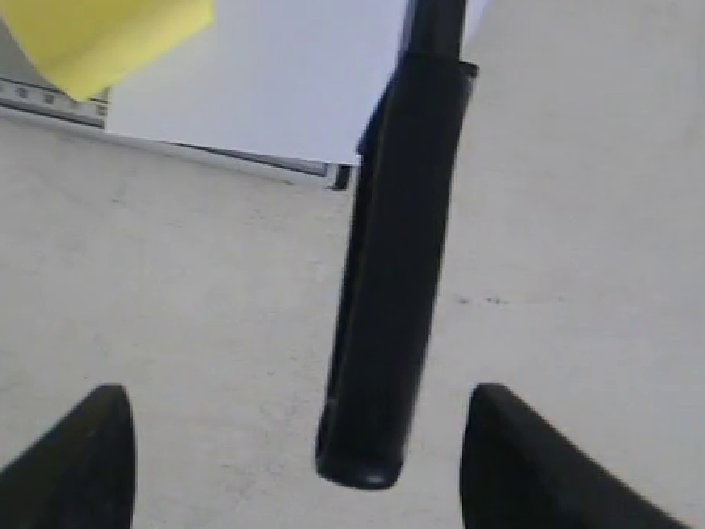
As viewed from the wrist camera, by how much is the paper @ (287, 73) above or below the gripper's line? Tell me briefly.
Roughly 2.7 centimetres up.

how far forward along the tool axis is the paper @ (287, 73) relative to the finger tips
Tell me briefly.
20.2 centimetres ahead.

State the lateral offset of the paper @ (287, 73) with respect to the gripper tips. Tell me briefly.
Close to 0.4 centimetres left.

